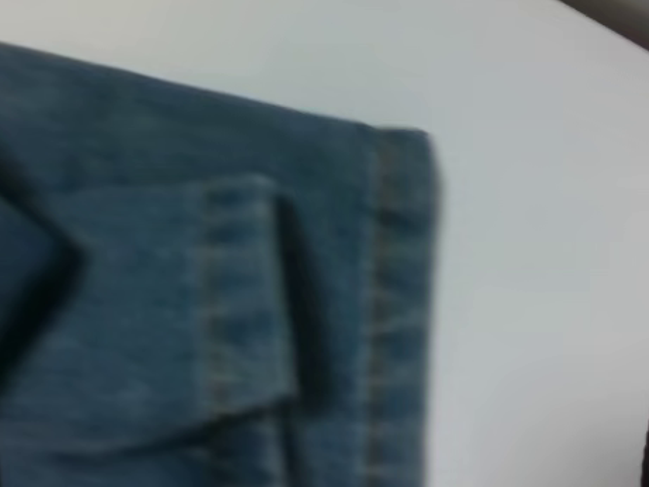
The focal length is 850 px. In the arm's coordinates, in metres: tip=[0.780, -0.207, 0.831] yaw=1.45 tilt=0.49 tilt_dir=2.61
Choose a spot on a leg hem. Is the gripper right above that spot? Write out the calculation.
Leg hem: at (245, 339)
Going straight down, the gripper lands at: (240, 373)
Gap right in the picture: about 0.001 m
Gap up in the picture: about 0.007 m
Picture right, in the arm's axes = (cos(yaw), sin(yaw)) = (cos(1.45), sin(1.45)) = (0.121, 0.993)
Picture up, in the arm's axes = (-sin(yaw), cos(yaw)) = (-0.993, 0.121)
Move = gap right * picture right + gap up * picture up = 0.001 * (0.121, 0.993) + 0.007 * (-0.993, 0.121) = (-0.007, 0.002) m
New position = tip + move = (0.780, -0.207) + (-0.007, 0.002) = (0.773, -0.205) m
Length of the move = sqrt((-0.007)^2 + 0.002^2) = 0.007 m
Lined up (within 0.02 m)? 0.007 < 0.02, so yes
